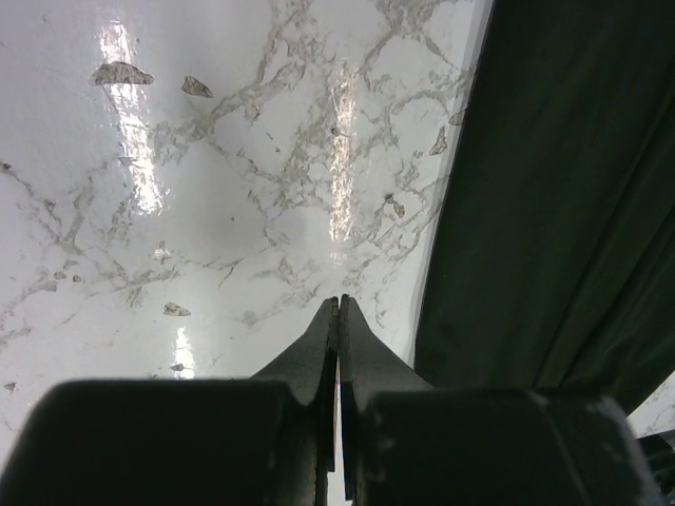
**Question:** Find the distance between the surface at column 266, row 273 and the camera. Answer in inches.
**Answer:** approx. 6.9 inches

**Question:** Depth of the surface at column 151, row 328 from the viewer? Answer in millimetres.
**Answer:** approx. 175 millimetres

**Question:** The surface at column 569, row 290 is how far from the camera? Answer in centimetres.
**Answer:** approx. 22.9 centimetres

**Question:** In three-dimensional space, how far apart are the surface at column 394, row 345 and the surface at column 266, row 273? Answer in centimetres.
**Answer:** approx. 8.7 centimetres

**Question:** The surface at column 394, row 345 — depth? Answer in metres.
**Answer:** approx. 0.223 metres

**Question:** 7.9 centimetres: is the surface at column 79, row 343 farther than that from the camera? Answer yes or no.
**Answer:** yes

